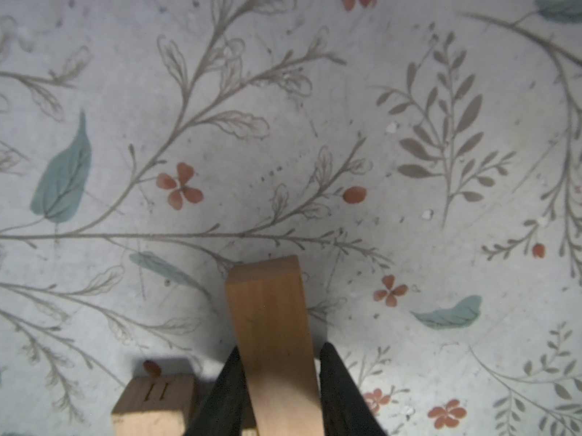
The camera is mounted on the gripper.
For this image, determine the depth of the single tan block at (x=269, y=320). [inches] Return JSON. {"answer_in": 3.0}
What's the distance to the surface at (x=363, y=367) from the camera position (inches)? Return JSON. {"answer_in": 4.0}
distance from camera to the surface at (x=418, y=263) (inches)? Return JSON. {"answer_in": 3.6}
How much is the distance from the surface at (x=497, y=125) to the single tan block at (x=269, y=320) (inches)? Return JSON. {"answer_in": 3.7}
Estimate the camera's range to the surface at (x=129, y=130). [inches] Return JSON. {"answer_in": 2.8}
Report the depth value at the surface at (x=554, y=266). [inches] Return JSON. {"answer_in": 3.8}
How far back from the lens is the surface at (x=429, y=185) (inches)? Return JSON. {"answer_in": 3.3}
